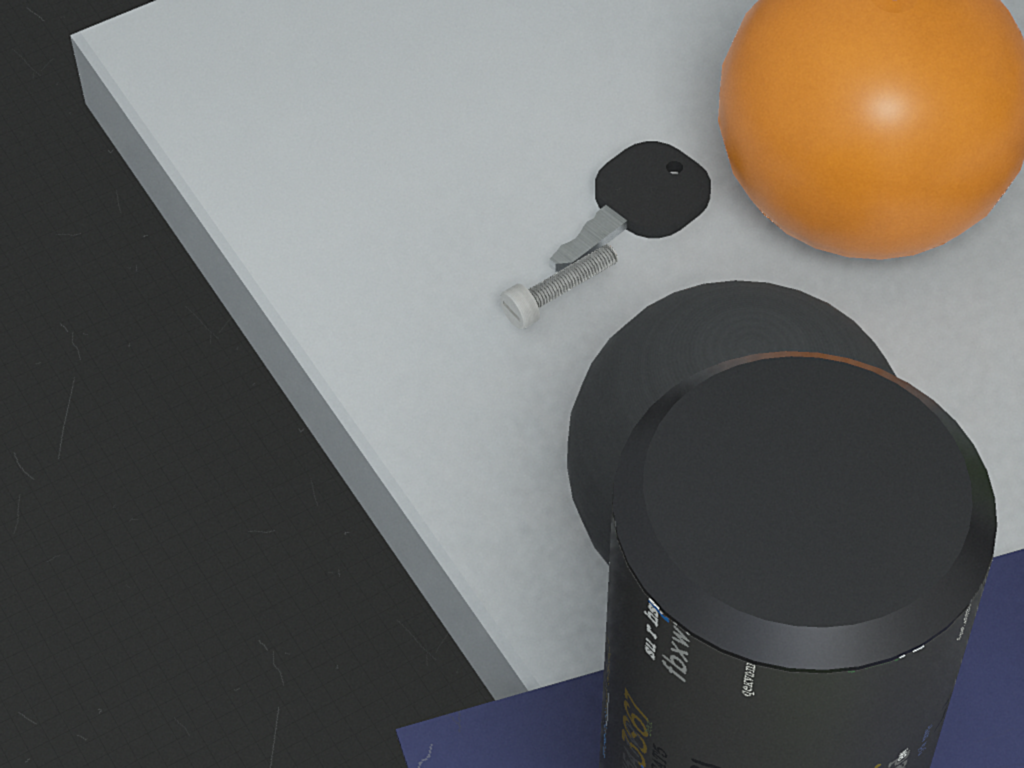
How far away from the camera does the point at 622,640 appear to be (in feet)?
1.06

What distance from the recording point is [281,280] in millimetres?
509

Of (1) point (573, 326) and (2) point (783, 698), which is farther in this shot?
(1) point (573, 326)

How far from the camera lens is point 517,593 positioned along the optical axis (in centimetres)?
45.9

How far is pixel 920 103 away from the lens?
1.521 feet

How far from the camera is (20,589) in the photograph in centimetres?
120.0

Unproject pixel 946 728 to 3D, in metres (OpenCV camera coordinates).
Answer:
(0.084, 0.067, 0.437)

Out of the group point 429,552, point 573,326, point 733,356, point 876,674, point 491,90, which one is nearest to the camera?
point 876,674

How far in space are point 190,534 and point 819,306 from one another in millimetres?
834

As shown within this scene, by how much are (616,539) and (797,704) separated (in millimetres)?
33

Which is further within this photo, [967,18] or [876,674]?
[967,18]

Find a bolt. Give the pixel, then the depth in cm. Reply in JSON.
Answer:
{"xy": [535, 297], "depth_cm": 49.7}

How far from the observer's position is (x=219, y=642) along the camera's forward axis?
1179mm

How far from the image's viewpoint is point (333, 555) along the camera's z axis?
47.68 inches

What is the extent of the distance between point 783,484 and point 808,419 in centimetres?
1.2

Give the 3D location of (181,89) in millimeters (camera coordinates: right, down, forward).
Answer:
(-80, -71, 545)

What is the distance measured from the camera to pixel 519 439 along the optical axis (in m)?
0.48

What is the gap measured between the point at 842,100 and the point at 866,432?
0.17 m
